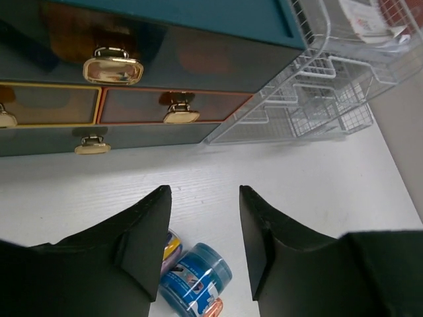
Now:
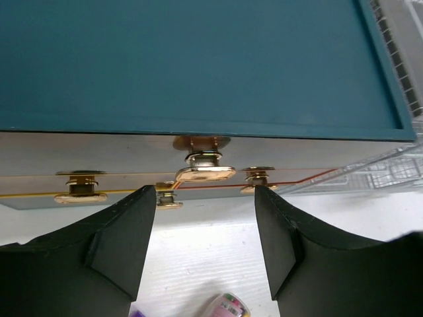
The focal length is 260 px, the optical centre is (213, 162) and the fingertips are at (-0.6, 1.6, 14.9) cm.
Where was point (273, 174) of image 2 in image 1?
[194, 101]
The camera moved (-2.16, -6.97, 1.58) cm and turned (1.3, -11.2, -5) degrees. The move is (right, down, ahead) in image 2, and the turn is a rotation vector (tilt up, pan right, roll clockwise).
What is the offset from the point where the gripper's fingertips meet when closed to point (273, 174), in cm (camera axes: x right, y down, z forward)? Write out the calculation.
Same point in image 1: (194, 101)
Lens distortion: small
Corrected for the turn = (194, 101) rotated by (-1.3, 11.2, 5) degrees = (250, 108)
Disparity in y = 108 − 174 = -66 px
Pixels from centre = 108 − 162 = -54 px
Depth = (focal length × move down − pixels from centre × move ahead) / disparity = (260 × (-6.97) − (-54) × 1.58) / (-66) = (-1812.2 − (-85.32)) / (-66) = -1726.88 / (-66) = 26.2 cm
Right of the camera = (x − centre x) × depth / focal length = (273 − 213) × 26.2 / 260 = 6.0 cm
Down from the camera = (y − centre y) × depth / focal length = (174 − 162) × 26.2 / 260 = 1.2 cm
Offset = (right, down, depth) − fingertips = (6.0, 1.2, 26.2) − (-0.6, 1.6, 14.9) = (6.6, -0.4, 11.3) cm
Would the fingertips close on that exact spot? no
